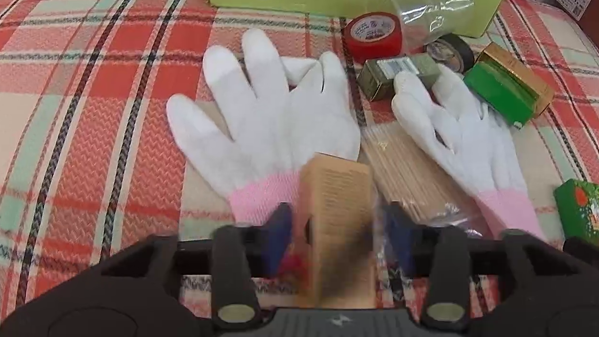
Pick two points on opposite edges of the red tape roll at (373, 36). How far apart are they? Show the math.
Real span: about 4.5 cm
Opposite edges: (344, 42), (401, 30)
Span in the image = sqrt((401 - 344)^2 + (42 - 30)^2) = 58 px
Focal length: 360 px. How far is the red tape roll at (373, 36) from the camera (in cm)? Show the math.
Depth = focal length * real span / span in the image = 360 * 4.5 / 58 = 27.9 cm
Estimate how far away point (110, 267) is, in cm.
7.1
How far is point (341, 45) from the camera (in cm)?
28.9
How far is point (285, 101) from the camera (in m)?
0.228
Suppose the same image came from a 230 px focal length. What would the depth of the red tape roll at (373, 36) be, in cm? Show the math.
Depth = focal length * real span / span in the image = 230 * 4.5 / 58 = 17.8 cm
